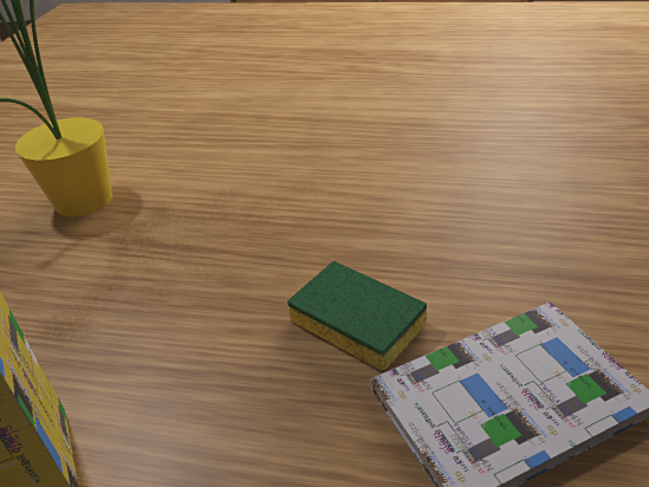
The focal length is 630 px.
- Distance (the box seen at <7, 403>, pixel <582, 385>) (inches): 15
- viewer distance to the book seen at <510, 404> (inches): 18
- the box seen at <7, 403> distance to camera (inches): 15
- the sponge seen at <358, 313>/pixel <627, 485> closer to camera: pixel <627, 485>
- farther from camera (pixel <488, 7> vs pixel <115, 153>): pixel <488, 7>
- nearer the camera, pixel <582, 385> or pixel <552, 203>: pixel <582, 385>
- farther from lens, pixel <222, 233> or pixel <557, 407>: pixel <222, 233>
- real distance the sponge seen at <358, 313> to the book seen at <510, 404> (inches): 6
